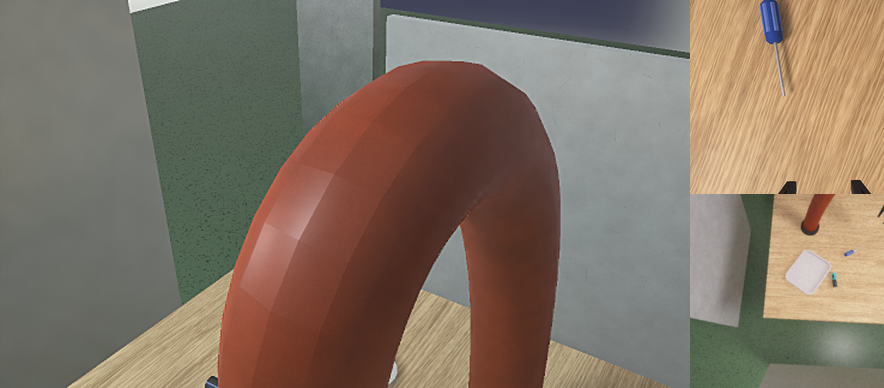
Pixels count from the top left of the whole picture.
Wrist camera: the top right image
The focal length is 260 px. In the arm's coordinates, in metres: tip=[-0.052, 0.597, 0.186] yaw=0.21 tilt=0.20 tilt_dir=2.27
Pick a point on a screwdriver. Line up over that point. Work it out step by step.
Screwdriver: pixel (773, 30)
Going straight down, the gripper lands at: (832, 148)
Error right in the image: about -0.056 m
Error up in the image: about 0.122 m
Image right, in the arm's axes = (cos(yaw), sin(yaw)) = (cos(0.21), sin(0.21)) = (0.978, 0.208)
Image up, in the arm's axes = (-sin(yaw), cos(yaw)) = (-0.208, 0.978)
Move = error right * image right + error up * image up = -0.056 * (0.978, 0.208) + 0.122 * (-0.208, 0.978) = (-0.080, 0.108) m
New position = tip + move = (-0.052, 0.597) + (-0.080, 0.108) = (-0.132, 0.705) m
Length of the move = sqrt((-0.080)^2 + 0.108^2) = 0.134 m
Lined up to begin with (within 0.02 m)? 0.134 >= 0.02, so no
